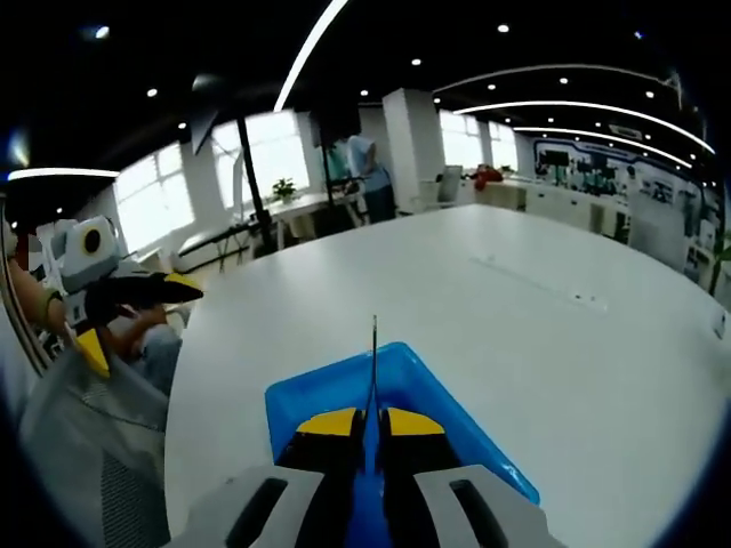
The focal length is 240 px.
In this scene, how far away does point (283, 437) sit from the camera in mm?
133

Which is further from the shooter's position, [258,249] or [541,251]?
[258,249]

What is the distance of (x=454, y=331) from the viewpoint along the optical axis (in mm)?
277

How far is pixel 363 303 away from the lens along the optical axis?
365 millimetres

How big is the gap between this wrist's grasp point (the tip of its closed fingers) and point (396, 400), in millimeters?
81

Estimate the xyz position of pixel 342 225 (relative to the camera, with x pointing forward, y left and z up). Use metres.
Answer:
(2.211, 0.250, 0.630)

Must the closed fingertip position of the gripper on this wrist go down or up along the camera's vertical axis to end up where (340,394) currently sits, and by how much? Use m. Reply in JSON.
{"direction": "down", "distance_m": 0.024}

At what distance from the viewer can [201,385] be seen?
235 millimetres

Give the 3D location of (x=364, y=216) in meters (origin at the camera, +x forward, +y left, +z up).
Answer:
(2.178, 0.034, 0.709)

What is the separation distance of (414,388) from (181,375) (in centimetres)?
31.1

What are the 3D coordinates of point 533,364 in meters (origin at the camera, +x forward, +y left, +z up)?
(0.203, -0.175, -0.077)

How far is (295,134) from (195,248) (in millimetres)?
3731

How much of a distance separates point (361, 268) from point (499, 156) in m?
6.376

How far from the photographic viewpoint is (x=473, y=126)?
4.153m

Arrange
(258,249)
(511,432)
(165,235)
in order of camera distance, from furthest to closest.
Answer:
1. (165,235)
2. (258,249)
3. (511,432)

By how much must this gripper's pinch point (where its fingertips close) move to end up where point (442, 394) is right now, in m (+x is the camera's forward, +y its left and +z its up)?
(0.019, -0.045, -0.006)

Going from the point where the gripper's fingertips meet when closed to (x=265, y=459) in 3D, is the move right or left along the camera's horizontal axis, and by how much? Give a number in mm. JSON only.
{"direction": "left", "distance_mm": 91}

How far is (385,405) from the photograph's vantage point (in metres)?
0.196

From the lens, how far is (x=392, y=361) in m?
0.194

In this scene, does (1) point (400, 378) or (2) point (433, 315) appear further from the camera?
(2) point (433, 315)

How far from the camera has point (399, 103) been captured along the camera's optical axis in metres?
2.848

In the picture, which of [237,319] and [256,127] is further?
[256,127]

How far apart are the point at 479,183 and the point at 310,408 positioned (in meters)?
2.875

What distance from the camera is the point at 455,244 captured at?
1.766ft

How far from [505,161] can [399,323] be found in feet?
21.926

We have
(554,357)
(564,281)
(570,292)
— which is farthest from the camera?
(564,281)

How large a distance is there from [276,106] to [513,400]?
14.168 ft
